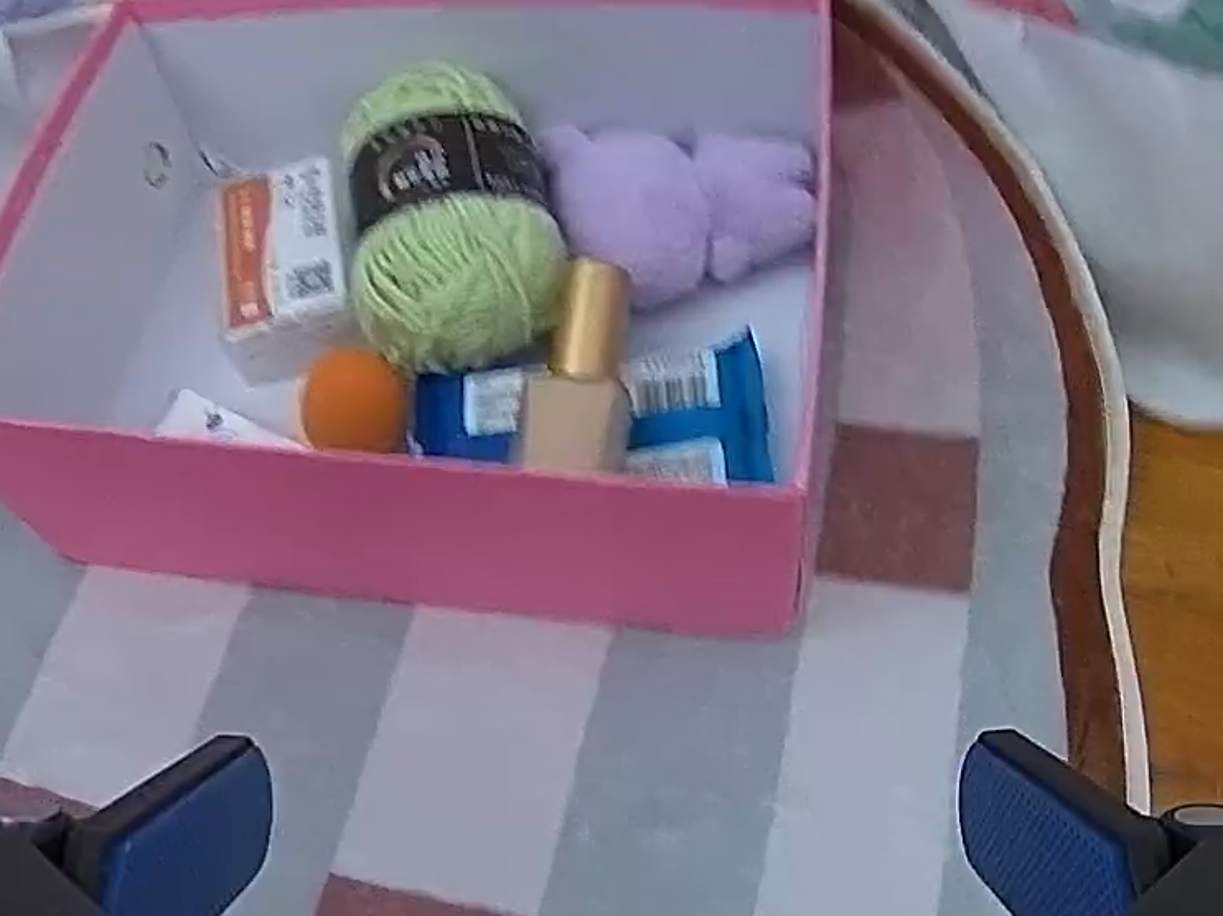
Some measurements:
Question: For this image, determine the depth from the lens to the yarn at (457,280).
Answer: About 413 millimetres.

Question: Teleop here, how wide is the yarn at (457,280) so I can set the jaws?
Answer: About 63 millimetres.

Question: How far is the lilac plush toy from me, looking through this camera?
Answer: About 452 millimetres.

